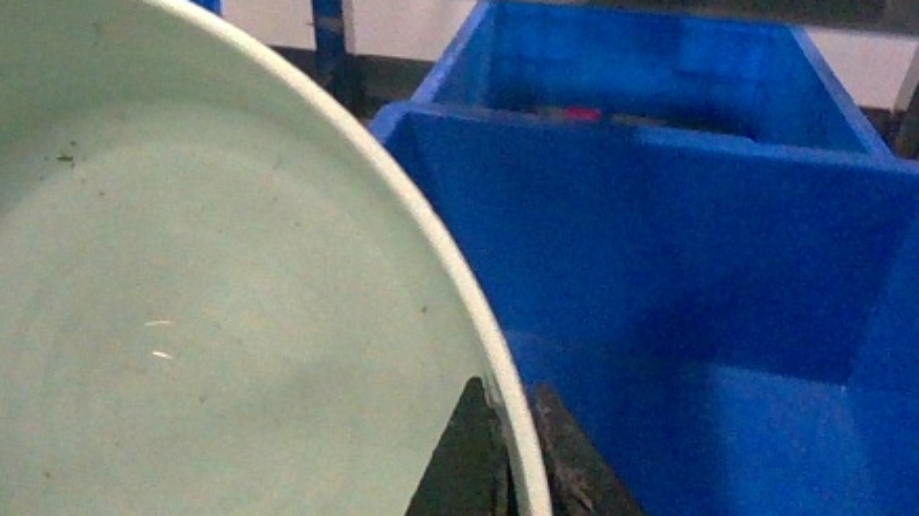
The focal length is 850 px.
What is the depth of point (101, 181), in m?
0.12
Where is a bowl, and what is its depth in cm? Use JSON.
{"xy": [114, 338], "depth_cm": 12.3}
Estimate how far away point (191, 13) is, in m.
0.08
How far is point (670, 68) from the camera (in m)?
0.93
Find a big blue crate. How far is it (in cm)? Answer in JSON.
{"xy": [743, 80], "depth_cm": 92.1}
